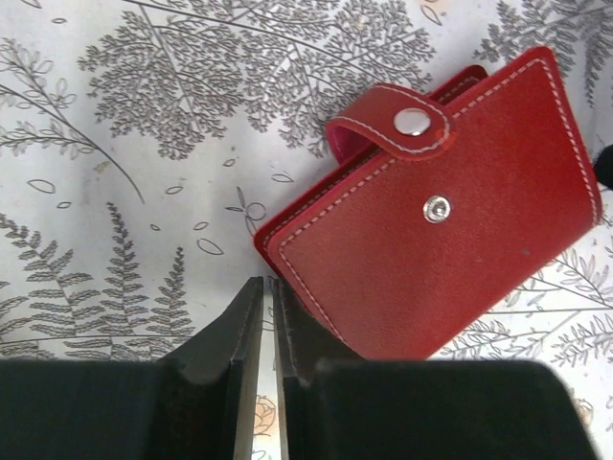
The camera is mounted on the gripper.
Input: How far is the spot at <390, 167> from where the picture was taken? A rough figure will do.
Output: 12 centimeters.
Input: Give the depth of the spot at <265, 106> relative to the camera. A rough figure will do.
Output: 14 centimeters.
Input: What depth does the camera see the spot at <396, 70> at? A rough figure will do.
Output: 15 centimeters.
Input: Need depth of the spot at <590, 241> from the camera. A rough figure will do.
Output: 18 centimeters.
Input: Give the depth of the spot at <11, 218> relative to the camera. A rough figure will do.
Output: 13 centimeters.
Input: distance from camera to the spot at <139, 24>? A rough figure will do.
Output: 13 centimeters.
